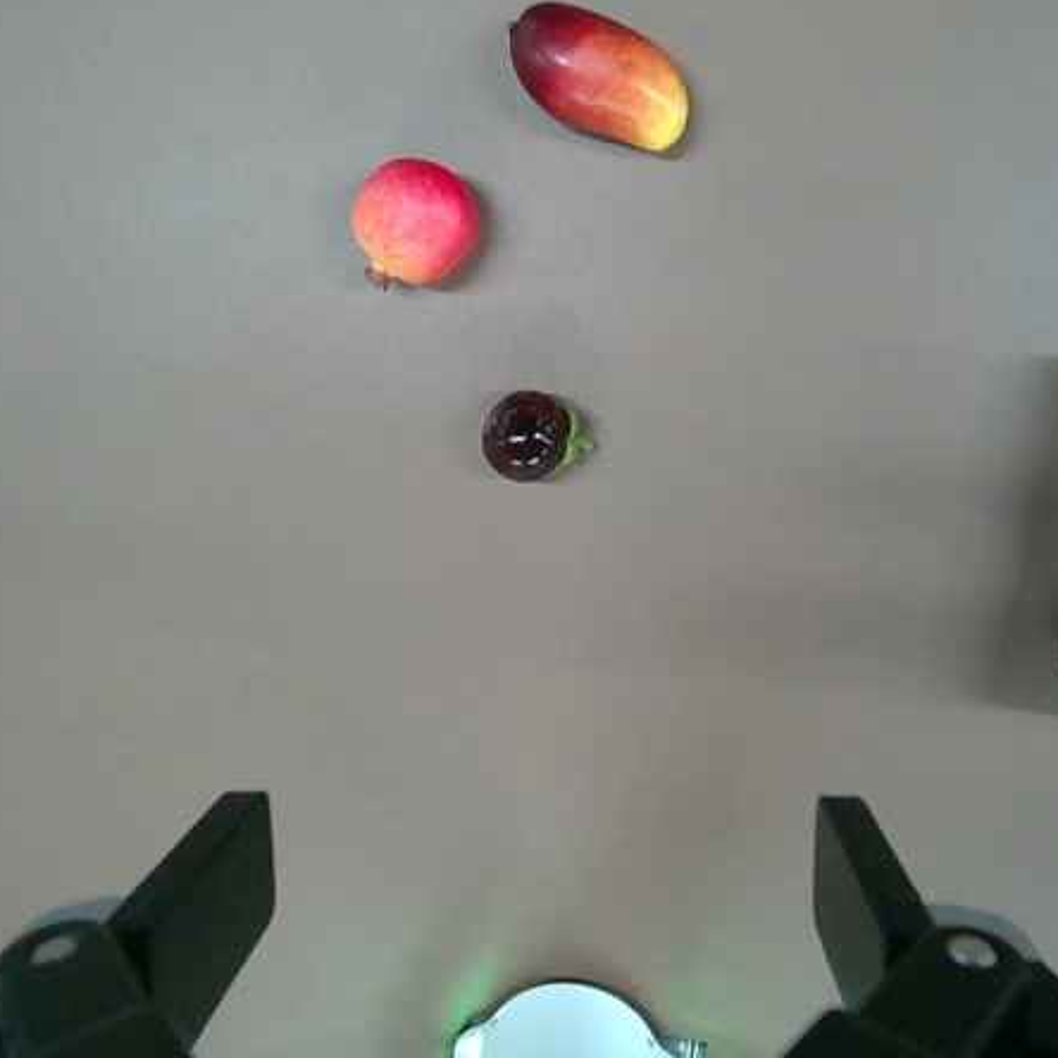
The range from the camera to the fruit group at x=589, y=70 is 56.1 cm.
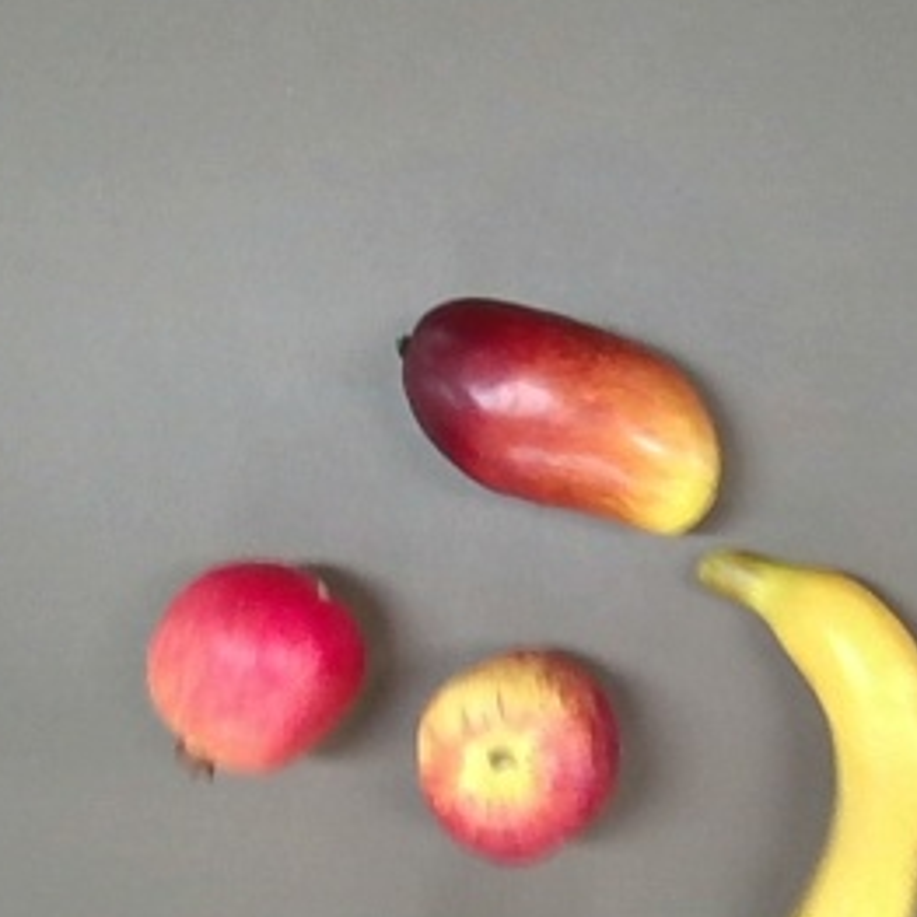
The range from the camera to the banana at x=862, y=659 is 46.1 cm.
